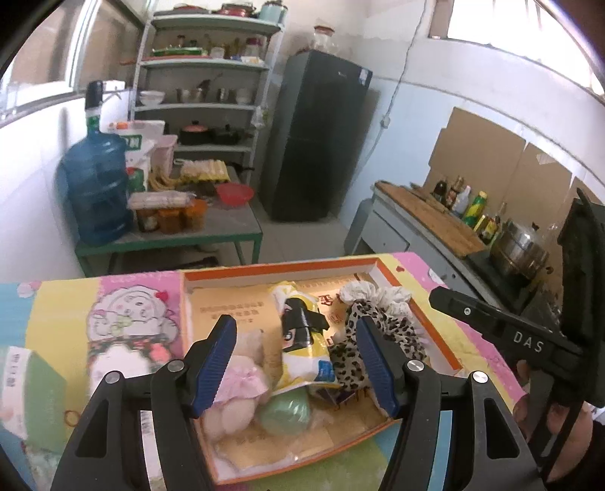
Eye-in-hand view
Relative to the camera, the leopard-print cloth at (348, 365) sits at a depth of 18.6 centimeters.
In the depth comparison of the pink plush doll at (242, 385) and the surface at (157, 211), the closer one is the pink plush doll at (242, 385).
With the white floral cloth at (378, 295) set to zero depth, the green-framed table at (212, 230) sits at 55.3 centimeters.
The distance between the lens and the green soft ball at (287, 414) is 15.3 centimeters.
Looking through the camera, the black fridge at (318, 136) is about 164.2 centimeters away.
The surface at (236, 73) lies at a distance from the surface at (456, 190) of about 189.5 centimeters.
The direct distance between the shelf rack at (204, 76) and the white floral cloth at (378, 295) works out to 207.9 centimeters.
